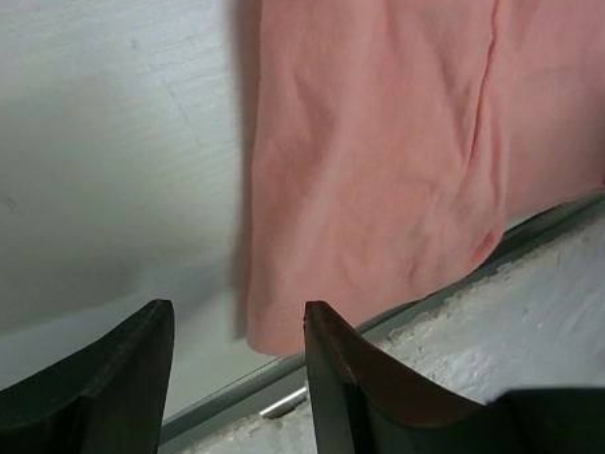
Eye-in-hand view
I want to know how far the spot at x=513, y=340 is from the camera. Round it.
Answer: About 32 cm.
Can you estimate how far the spot at x=521, y=95 is from the spot at x=412, y=228? Round it.
Answer: Best guess: 6 cm.
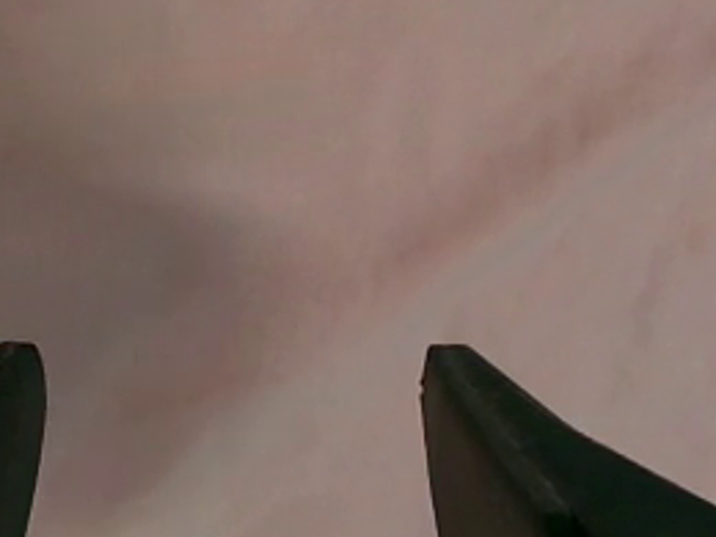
I want to know how far the spot at x=158, y=397 is from the camera. Round it.
Answer: About 18 cm.
Can you estimate how far the spot at x=574, y=12 is from the spot at x=111, y=400? Round it.
Answer: Best guess: 10 cm.
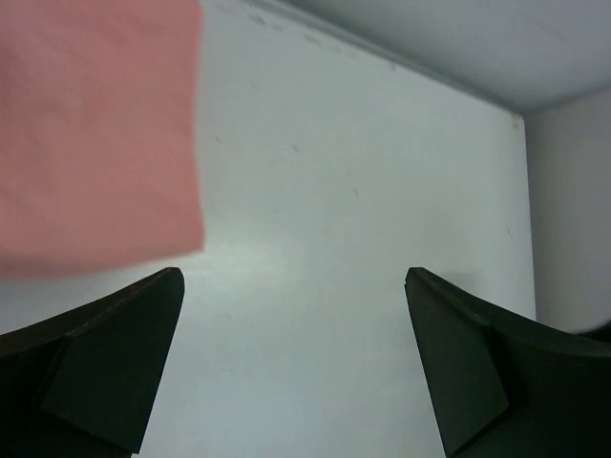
I want to know how far the spot at x=446, y=402 is from the camera. Round it.
Answer: About 11 cm.
Can you estimate how far the spot at x=476, y=230 is from the spot at x=156, y=384? Round it.
Answer: Best guess: 67 cm.
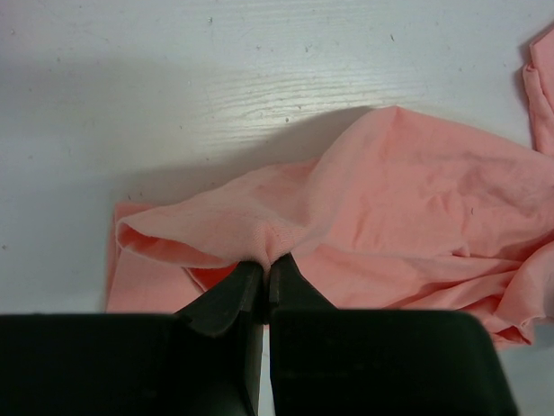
I want to know how far the spot at x=217, y=191 is from the camera. Round it.
Answer: About 24 cm.
Can you estimate how far the spot at x=232, y=22 is from the spot at x=526, y=395? Round it.
Answer: Best guess: 50 cm.
